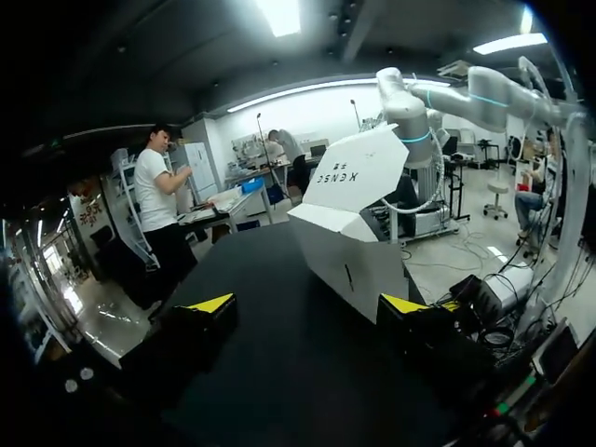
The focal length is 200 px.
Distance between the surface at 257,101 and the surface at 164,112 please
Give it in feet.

Around 6.9 ft, point to point.

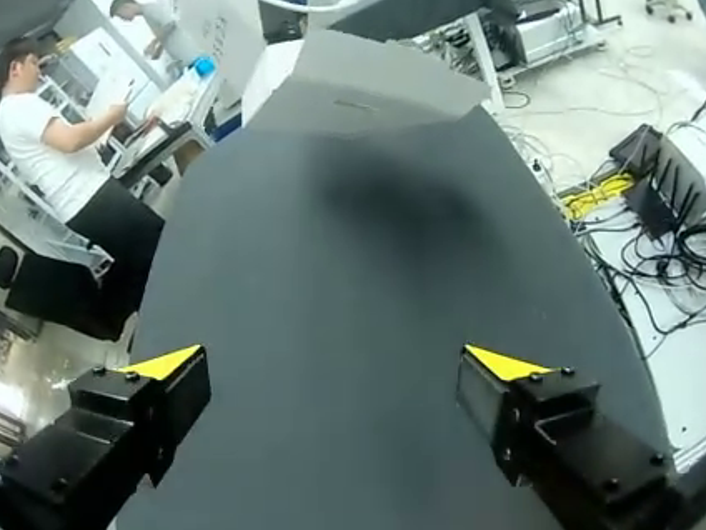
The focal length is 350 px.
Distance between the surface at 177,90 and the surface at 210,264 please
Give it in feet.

Around 4.9 ft, point to point.

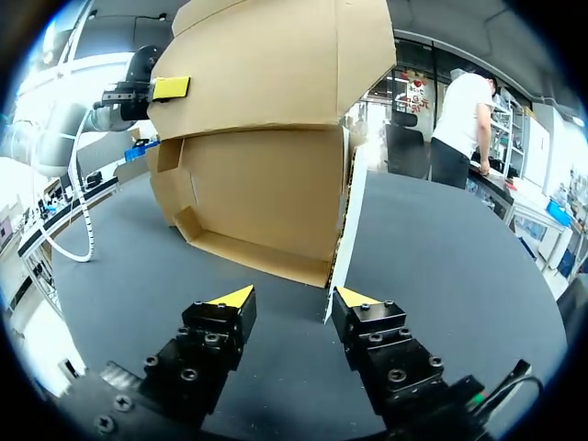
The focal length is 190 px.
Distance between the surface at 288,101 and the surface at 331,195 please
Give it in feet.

Around 0.3 ft, point to point.

